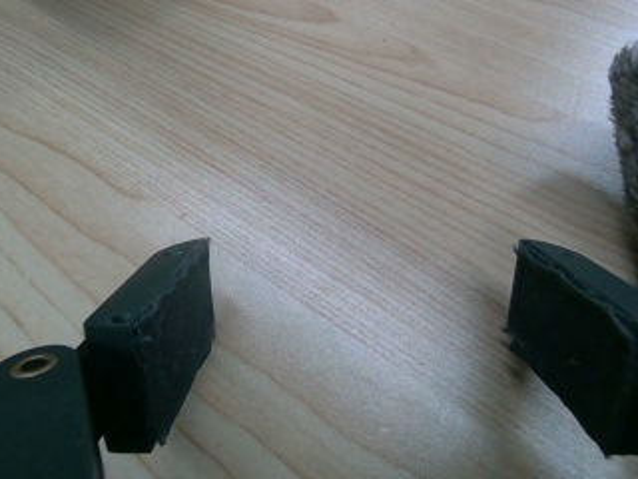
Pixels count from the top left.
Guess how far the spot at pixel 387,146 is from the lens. 12.9 cm
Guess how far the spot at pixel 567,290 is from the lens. 7.0 cm
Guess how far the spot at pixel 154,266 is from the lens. 7.7 cm
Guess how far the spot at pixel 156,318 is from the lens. 6.6 cm
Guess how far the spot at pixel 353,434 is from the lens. 9.3 cm
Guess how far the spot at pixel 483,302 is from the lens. 10.6 cm
